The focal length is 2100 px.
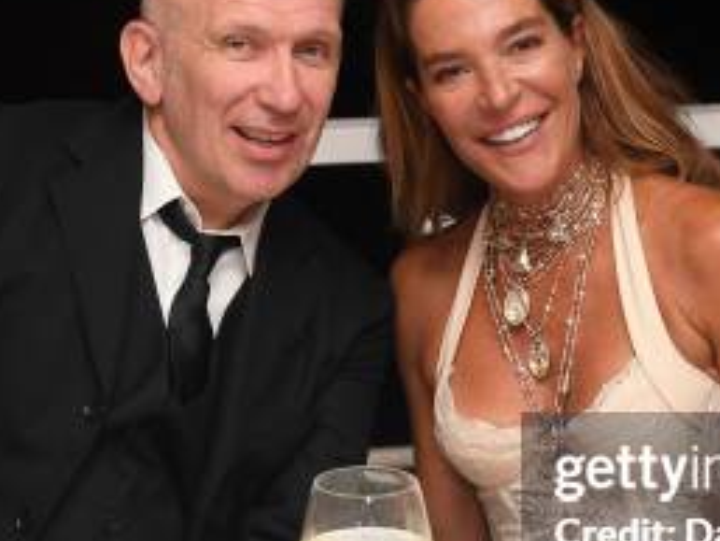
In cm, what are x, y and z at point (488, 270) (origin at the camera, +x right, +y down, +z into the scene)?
(16, 0, 254)

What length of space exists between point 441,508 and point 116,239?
522mm

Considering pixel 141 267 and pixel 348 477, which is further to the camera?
pixel 141 267

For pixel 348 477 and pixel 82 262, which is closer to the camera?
pixel 348 477

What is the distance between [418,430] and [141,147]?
1.58 ft

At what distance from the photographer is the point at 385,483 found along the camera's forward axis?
1.55 m

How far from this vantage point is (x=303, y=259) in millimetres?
2429

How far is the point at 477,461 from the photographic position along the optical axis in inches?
97.0

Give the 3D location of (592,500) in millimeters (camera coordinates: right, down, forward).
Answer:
(272, 269, 2456)

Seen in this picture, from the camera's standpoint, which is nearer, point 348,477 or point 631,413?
point 348,477

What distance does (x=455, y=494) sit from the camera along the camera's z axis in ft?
8.35

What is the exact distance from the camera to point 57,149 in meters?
2.43

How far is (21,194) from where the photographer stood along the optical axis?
94.5 inches

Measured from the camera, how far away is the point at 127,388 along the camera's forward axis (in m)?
2.35

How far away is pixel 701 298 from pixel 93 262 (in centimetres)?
69

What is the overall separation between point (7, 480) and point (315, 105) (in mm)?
551

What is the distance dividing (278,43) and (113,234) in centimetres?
29

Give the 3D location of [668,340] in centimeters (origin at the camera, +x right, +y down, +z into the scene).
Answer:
(36, 8, 243)

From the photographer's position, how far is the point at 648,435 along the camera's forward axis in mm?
2437

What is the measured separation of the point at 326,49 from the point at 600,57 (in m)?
0.33

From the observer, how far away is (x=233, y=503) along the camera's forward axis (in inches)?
94.4
